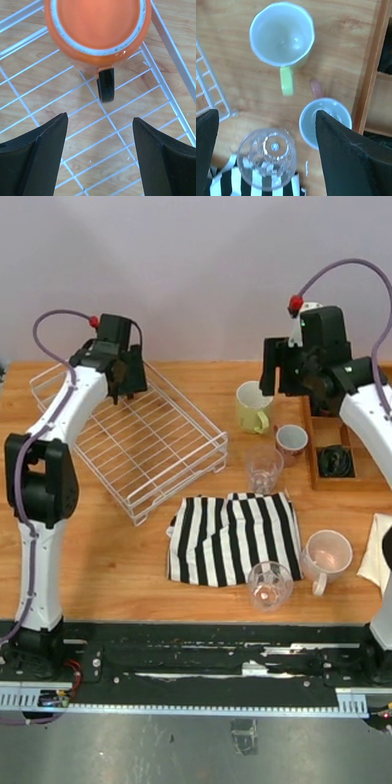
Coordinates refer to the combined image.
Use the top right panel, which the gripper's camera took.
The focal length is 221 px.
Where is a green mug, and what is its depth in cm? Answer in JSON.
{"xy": [282, 35], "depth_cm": 36.7}
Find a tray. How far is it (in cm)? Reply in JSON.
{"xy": [379, 49], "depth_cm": 32.1}
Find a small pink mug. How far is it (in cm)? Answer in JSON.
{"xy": [309, 122], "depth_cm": 29.9}
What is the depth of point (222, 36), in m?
0.413
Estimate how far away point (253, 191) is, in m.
0.374
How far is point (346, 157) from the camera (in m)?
0.086
